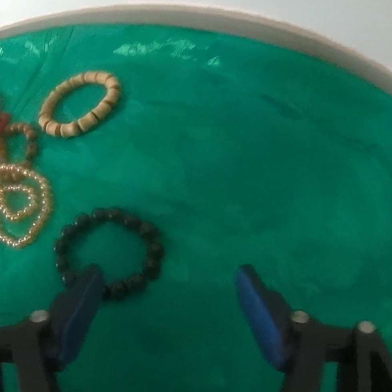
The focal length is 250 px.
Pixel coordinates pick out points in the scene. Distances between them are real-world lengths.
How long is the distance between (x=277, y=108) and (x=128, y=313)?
20.3cm

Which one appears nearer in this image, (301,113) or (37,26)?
(301,113)

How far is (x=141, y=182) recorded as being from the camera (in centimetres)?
18.3

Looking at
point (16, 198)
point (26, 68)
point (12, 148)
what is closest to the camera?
point (16, 198)

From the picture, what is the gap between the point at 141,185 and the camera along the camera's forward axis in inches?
7.18

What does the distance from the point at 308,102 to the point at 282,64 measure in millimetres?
50

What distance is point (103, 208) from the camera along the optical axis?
17.2 cm

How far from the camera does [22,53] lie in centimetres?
26.4

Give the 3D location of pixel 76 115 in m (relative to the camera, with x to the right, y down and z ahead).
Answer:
(-0.115, -0.079, 0.211)

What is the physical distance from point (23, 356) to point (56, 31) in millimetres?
384

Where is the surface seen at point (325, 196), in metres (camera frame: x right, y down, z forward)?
(0.101, 0.000, 0.172)

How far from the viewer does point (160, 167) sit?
187 millimetres

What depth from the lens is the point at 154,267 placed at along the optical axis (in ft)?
0.508

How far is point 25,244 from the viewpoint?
162 mm

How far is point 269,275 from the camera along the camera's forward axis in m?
0.154

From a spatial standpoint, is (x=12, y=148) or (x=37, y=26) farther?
(x=37, y=26)

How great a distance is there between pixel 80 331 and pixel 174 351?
8.9cm

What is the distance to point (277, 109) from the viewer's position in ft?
0.662

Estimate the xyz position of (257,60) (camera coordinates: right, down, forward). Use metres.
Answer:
(0.066, -0.137, 0.219)

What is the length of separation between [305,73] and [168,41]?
0.490 ft

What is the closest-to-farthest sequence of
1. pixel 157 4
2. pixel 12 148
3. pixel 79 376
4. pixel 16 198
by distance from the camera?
pixel 79 376 → pixel 16 198 → pixel 12 148 → pixel 157 4

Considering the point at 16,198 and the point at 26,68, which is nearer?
the point at 16,198

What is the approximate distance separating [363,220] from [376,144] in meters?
0.082
